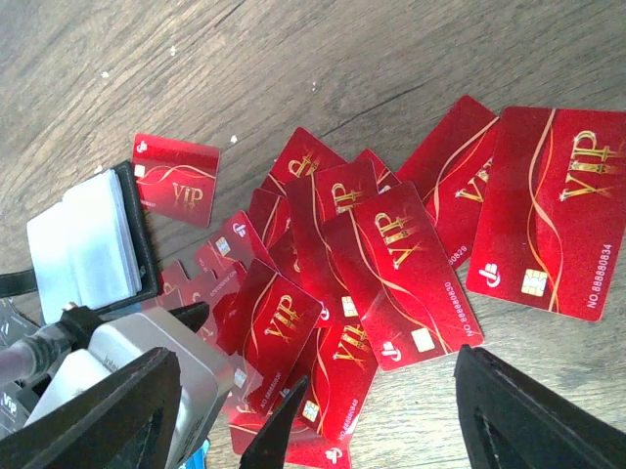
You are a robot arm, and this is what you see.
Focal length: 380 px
What is the depth value of point (305, 367), in cm? A rough figure will do.
=> 22 cm.
Estimate how far from the lens point (233, 259) is. I need it in cm. A rough figure will do.
=> 24 cm.
So how far away from us is point (202, 157) in this picture, in cm? A rough figure will do.
=> 25 cm.
From the camera's viewpoint, is point (199, 41) closer in than point (373, 45)? True or false?
=> False.
How much distance separates the camera from point (134, 95), in cm? A rough figure will do.
=> 29 cm.
Find the distance between point (204, 66) and the camera. I need it in cm. A rough figure will do.
=> 25 cm.
